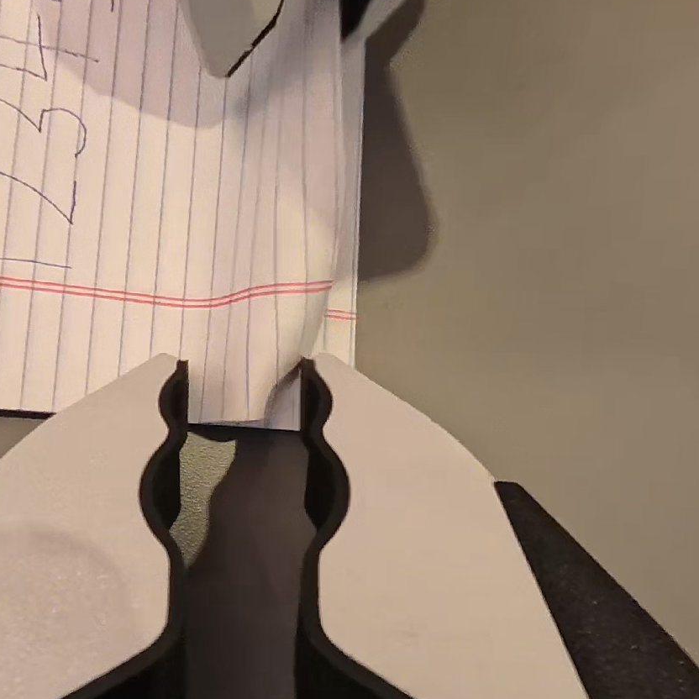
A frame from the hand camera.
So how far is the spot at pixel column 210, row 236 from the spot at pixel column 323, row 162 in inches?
1.3 inches.

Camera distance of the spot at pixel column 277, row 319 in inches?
5.4 inches.

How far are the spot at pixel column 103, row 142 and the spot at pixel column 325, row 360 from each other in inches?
3.0 inches.

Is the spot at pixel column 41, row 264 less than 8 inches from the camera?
Yes.

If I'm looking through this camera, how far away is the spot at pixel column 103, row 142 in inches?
5.9 inches.

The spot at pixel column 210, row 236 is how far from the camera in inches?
6.1 inches.

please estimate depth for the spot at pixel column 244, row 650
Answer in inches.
5.5 inches.

